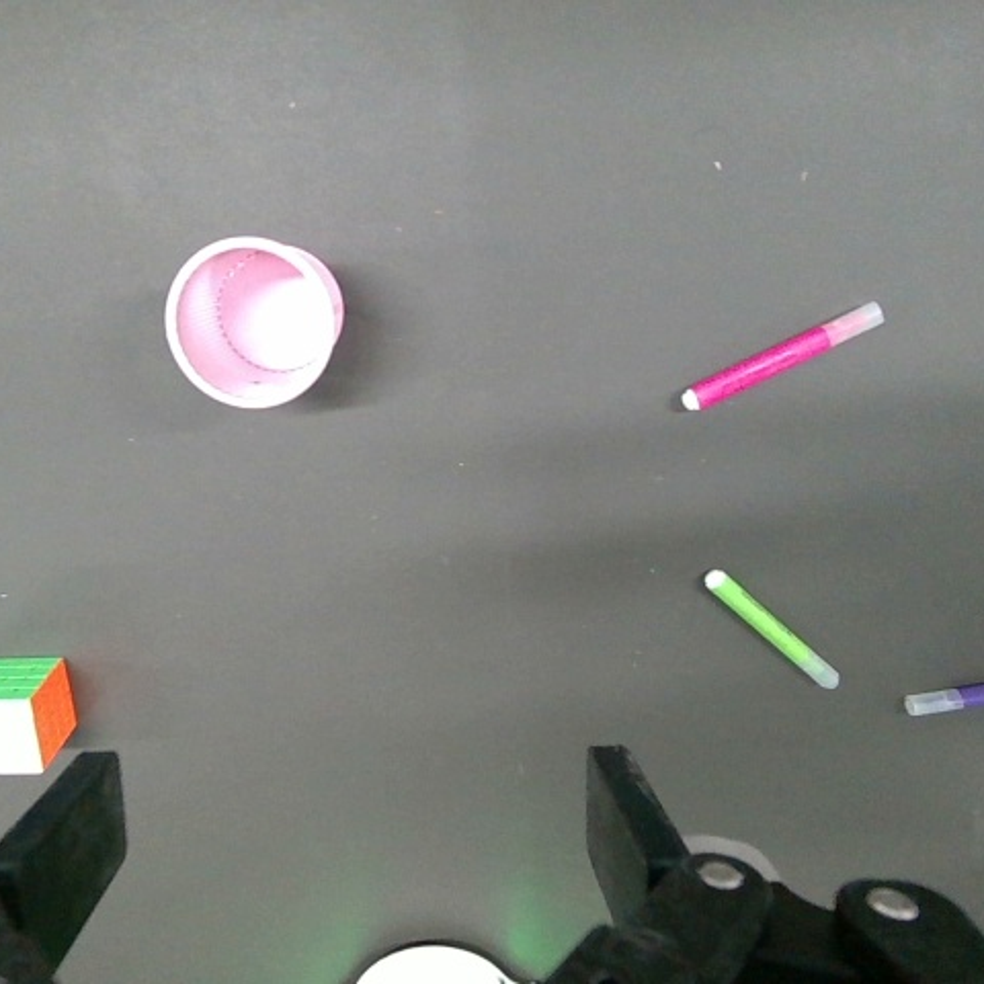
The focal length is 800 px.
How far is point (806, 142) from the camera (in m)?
0.483
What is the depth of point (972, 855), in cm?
64.1
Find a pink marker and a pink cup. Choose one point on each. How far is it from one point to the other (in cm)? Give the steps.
Pink marker: pixel (818, 339), depth ≈ 51.2 cm
Pink cup: pixel (253, 308), depth ≈ 51.2 cm
Offset across the image ≈ 36.7 cm
Depth offset = 51.2 - 51.2 = 0.0 cm
Total distance = √(offset across the image² + depth offset²) = √(36.7² + 0.0²) = 36.7 cm
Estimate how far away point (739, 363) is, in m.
0.523
